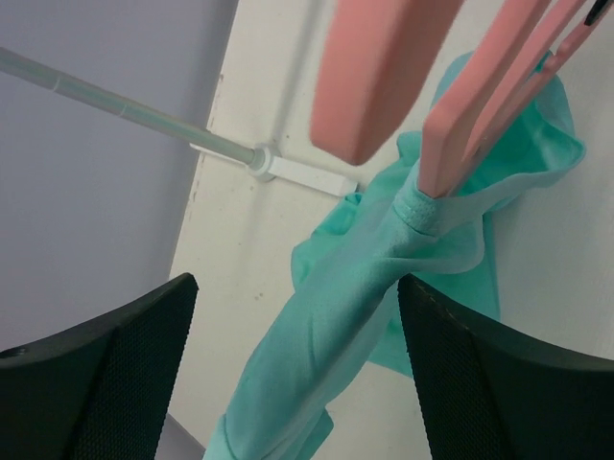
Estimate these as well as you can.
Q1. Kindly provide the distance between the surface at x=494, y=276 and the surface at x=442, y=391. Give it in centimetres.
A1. ~36.6 cm

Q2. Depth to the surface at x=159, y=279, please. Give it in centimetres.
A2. Roughly 78.0 cm from the viewpoint.

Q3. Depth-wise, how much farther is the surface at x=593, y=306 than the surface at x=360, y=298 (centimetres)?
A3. The surface at x=593, y=306 is farther by 23.7 cm.

